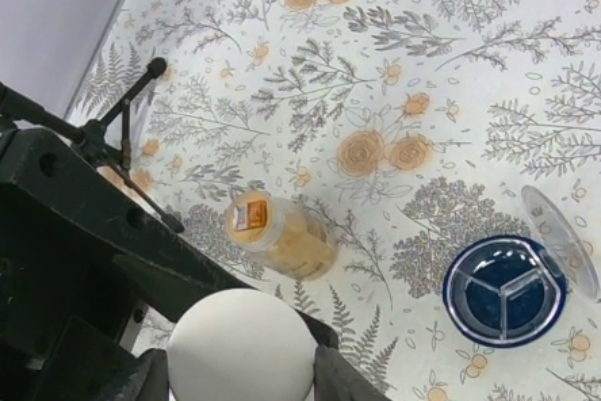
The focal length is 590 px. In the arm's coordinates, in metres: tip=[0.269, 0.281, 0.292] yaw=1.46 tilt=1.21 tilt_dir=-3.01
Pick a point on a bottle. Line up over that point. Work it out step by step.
Bottle: at (275, 229)
Spot straight below the gripper: (240, 361)
Error right in the image ≈ -0.104 m (as if seen from straight overhead; perspective puts the point's pixel right of the landing spot)
Error up in the image ≈ 0.121 m
Image right, in the arm's axes = (cos(yaw), sin(yaw)) = (cos(1.46), sin(1.46)) = (0.111, 0.994)
Image up, in the arm's axes = (-sin(yaw), cos(yaw)) = (-0.994, 0.111)
Move = error right × image right + error up × image up = -0.104 × (0.111, 0.994) + 0.121 × (-0.994, 0.111) = (-0.132, -0.090) m
New position = tip + move = (0.269, 0.281) + (-0.132, -0.090) = (0.137, 0.191) m
Distance to move = √((-0.132)² + (-0.090)²) = 0.160 m
Lined up before moving (within 0.02 m)? 0.160 ≥ 0.02, so no
